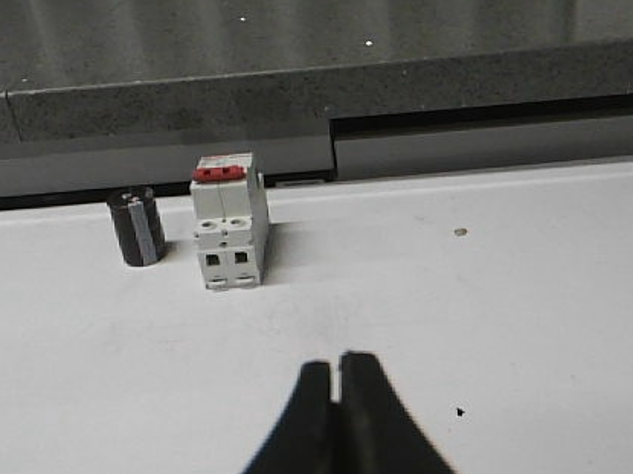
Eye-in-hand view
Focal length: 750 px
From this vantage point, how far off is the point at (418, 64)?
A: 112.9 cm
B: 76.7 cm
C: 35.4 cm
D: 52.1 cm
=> D
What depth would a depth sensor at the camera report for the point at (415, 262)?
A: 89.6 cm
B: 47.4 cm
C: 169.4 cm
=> B
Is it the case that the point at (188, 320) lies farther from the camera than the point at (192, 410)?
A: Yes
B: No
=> A
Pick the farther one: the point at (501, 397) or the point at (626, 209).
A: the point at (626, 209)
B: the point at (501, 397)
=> A
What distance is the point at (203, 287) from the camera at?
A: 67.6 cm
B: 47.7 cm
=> B
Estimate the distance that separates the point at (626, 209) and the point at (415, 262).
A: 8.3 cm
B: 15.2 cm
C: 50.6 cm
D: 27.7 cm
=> B
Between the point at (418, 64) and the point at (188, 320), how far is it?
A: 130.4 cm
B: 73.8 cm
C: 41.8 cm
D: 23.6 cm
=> D
